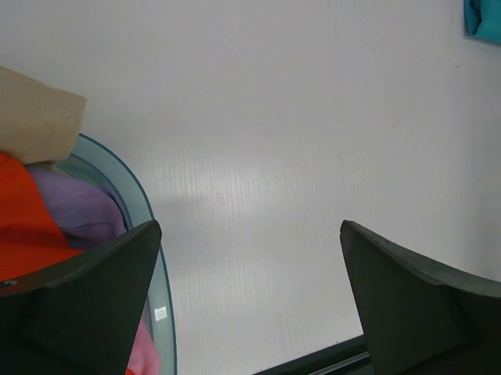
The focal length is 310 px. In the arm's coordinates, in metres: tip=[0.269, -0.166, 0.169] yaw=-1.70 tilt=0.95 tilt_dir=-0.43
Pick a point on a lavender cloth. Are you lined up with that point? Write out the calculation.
Lavender cloth: pixel (78, 211)
Going straight down, the gripper lands at: (181, 212)
Offset right in the picture ≈ -0.081 m
Offset up in the picture ≈ 0.006 m
Picture right, in the arm's axes = (cos(yaw), sin(yaw)) = (cos(-1.70), sin(-1.70)) = (-0.129, -0.992)
Picture up, in the arm's axes = (-sin(yaw), cos(yaw)) = (0.992, -0.129)
Move = offset right * picture right + offset up * picture up = -0.081 * (-0.129, -0.992) + 0.006 * (0.992, -0.129) = (0.016, 0.080) m
Goal = tip + move = (0.269, -0.166) + (0.016, 0.080) = (0.285, -0.086) m
Distance to move = sqrt(0.016^2 + 0.080^2) = 0.082 m
Lined up (within 0.02 m)? 0.082 >= 0.02, so no
